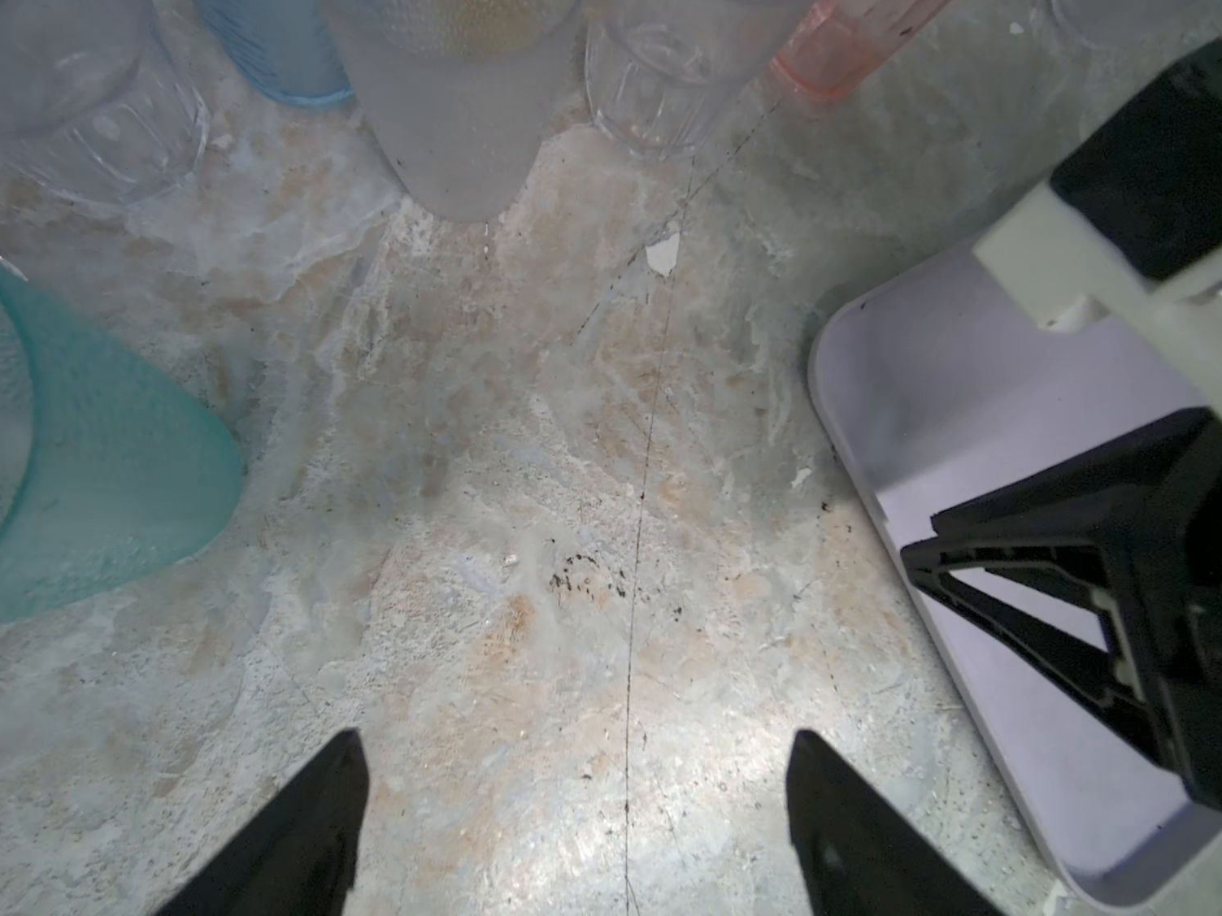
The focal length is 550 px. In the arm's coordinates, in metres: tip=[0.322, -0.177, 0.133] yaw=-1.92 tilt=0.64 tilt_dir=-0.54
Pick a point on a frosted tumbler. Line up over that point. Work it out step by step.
Frosted tumbler: at (450, 16)
Going straight down, the gripper lands at: (527, 633)
Gap right in the picture ≈ -0.028 m
Gap up in the picture ≈ 0.158 m
Picture right, in the arm's axes = (cos(yaw), sin(yaw)) = (cos(-1.92), sin(-1.92)) = (-0.342, -0.940)
Picture up, in the arm's axes = (-sin(yaw), cos(yaw)) = (0.940, -0.342)
Move = gap right × picture right + gap up × picture up = -0.028 × (-0.342, -0.940) + 0.158 × (0.940, -0.342) = (0.158, -0.028) m
Target = tip + move = (0.322, -0.177) + (0.158, -0.028) = (0.480, -0.205) m
Distance to move = √(0.158² + (-0.028)²) = 0.160 m
Lined up before moving (within 0.02 m)? 0.160 ≥ 0.02, so no
